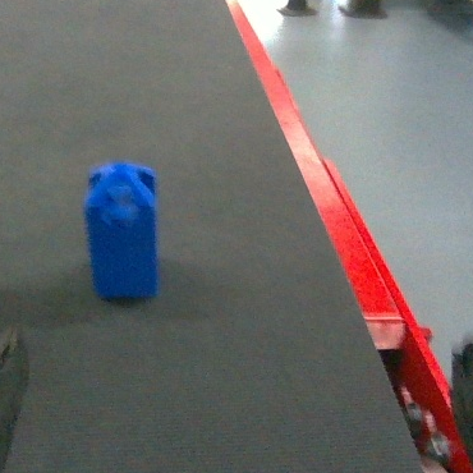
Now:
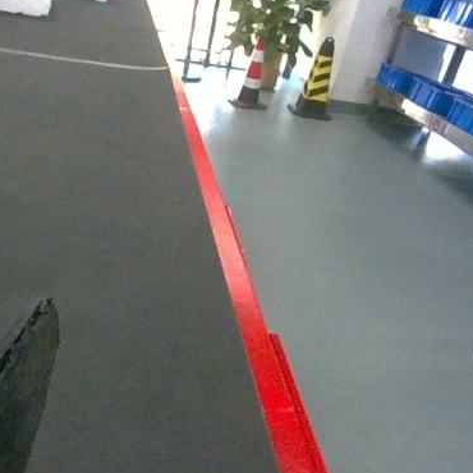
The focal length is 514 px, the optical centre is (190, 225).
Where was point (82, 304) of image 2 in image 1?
[152, 148]
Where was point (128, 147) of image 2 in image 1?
[178, 31]
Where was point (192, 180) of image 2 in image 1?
[243, 52]
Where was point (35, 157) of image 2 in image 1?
[92, 46]
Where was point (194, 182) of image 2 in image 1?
[245, 52]
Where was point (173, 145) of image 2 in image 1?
[221, 25]
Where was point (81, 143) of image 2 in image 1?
[133, 32]
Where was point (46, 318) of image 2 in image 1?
on the gripper
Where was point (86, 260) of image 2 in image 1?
[150, 117]
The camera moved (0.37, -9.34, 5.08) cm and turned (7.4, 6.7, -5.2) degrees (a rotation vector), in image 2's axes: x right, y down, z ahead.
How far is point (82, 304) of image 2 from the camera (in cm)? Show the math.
In image 1: (152, 148)
Lens distortion: small
Without the rotation = (152, 148) rotated by (-7.4, -6.7, 5.2) degrees = (96, 208)
Disparity in y = 208 − 304 = -96 px
Pixels from centre = 208 − 225 = -17 px
Depth = (focal length × move down − pixels from centre × move ahead) / disparity = (514 × (-9.34) − (-17) × 5.08) / (-96) = (-4800.76 − (-86.36)) / (-96) = -4714.4 / (-96) = 49.1 cm
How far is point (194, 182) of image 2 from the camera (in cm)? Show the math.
In image 1: (245, 52)
Lens distortion: small
Without the rotation = (245, 52) rotated by (-7.4, -6.7, 5.2) degrees = (196, 127)
Disparity in y = 127 − 182 = -55 px
Pixels from centre = 127 − 225 = -98 px
Depth = (focal length × move down − pixels from centre × move ahead) / disparity = (514 × (-9.34) − (-98) × 5.08) / (-55) = (-4800.76 − (-497.84)) / (-55) = -4302.92 / (-55) = 78.2 cm
